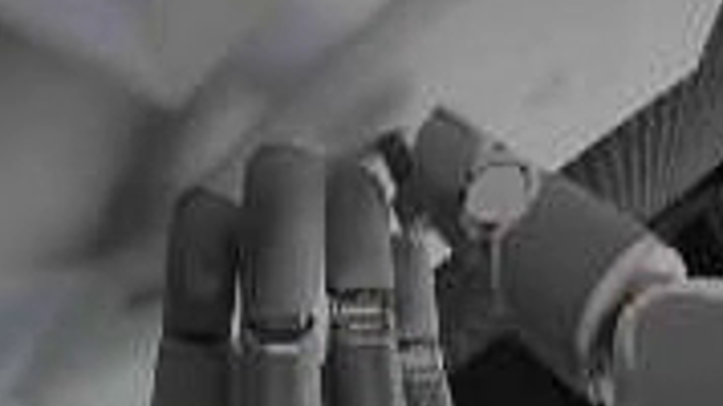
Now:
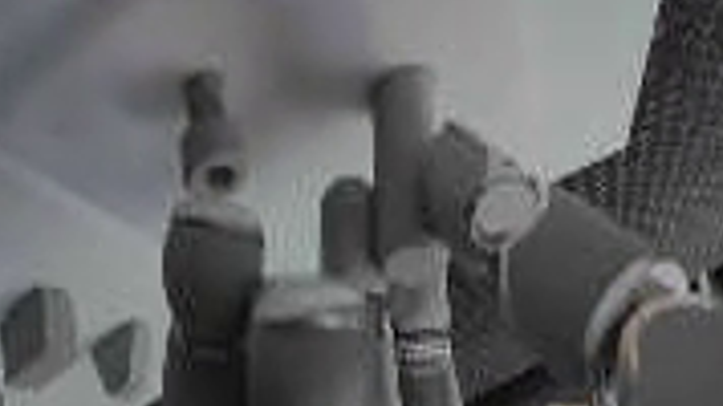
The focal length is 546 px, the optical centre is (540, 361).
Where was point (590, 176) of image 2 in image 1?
[659, 104]
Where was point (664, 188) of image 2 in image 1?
[718, 89]
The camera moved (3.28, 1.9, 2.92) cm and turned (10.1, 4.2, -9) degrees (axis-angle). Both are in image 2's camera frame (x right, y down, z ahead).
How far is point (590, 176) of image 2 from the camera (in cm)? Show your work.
Match in image 1: (659, 104)
Lens distortion: too large to triangulate
Estimated depth ≈ 26.1 cm
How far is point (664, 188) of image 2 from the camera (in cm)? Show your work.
Match in image 1: (718, 89)
Lens distortion: too large to triangulate
Estimated depth ≈ 32.0 cm
